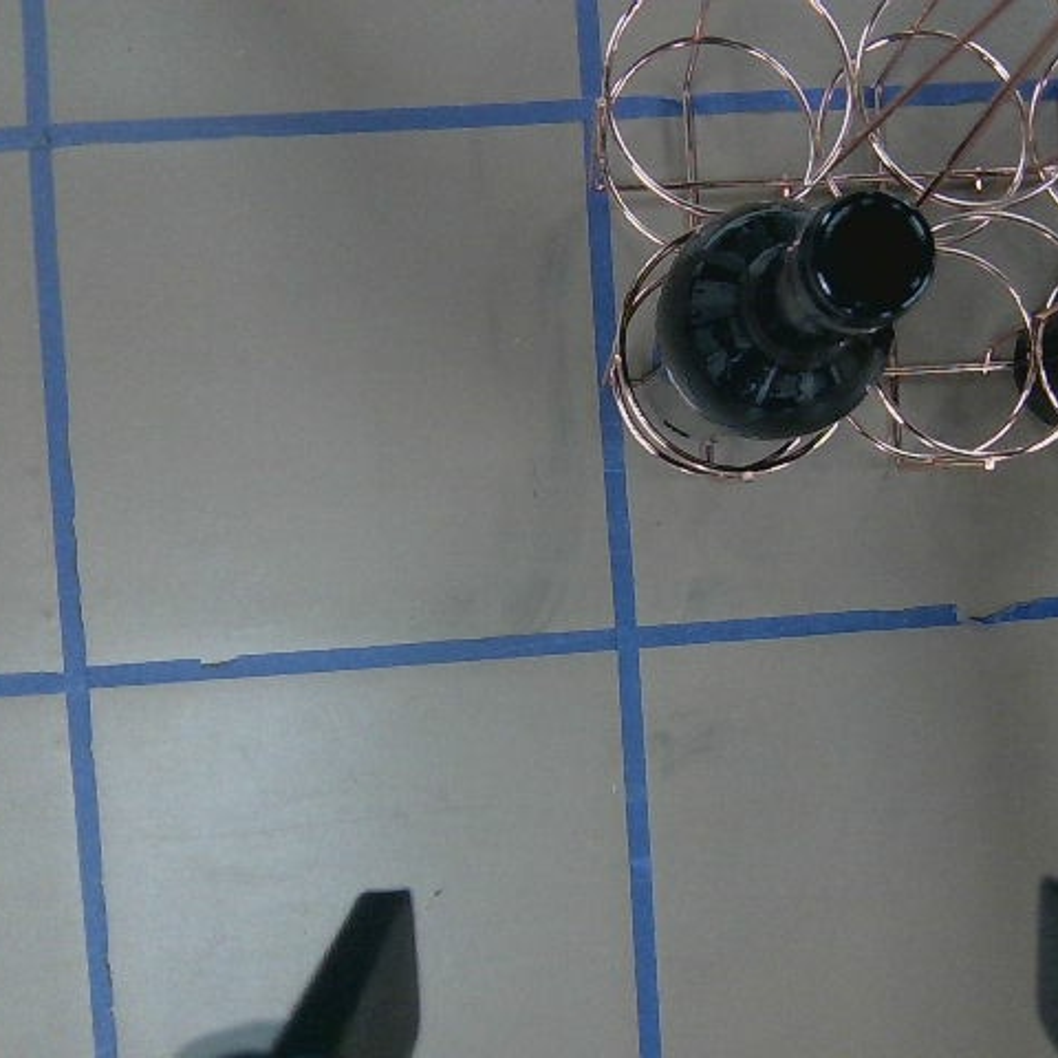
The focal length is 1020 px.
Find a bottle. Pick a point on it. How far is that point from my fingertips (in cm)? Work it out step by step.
Where the fingertips would meet: at (721, 906), depth ≈ 16.0 cm
Bottle: at (774, 331), depth ≈ 26.6 cm
Forward = object depth - fingertip depth = 26.6 - 16.0 = 10.6 cm
Right of the fingertips ≈ 2.1 cm
Down from the fingertips ≈ -11.0 cm
Total distance = sqrt(forward^2 + right^2 + down^2) = sqrt(10.6^2 + 2.1^2 + (-11.0)^2) = 15.4 cm
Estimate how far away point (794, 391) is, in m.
0.294
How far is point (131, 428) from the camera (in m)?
0.450
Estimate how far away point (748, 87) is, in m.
0.459
